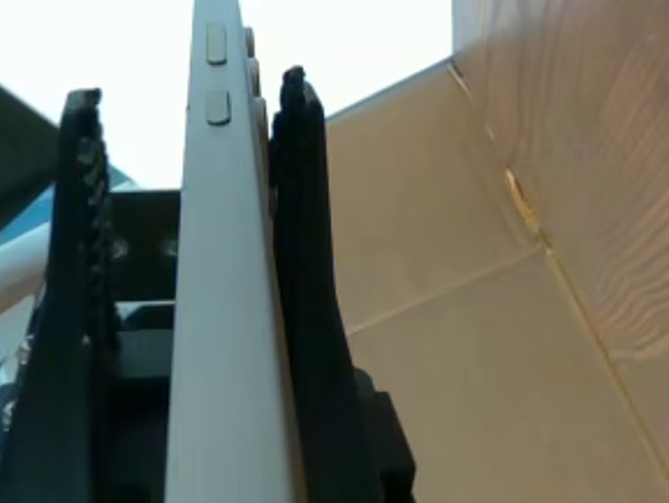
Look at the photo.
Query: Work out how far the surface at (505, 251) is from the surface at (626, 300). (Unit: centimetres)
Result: I get 17.9 cm.
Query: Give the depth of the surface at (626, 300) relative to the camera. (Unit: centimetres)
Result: Approximately 60.3 cm.
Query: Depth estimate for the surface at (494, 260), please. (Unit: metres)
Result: The depth is 0.771 m.
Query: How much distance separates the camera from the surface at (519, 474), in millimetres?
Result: Roughly 741 mm.
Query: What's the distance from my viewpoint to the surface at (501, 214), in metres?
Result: The surface at (501, 214) sits about 0.776 m away.
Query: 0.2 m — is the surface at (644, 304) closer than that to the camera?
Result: nope
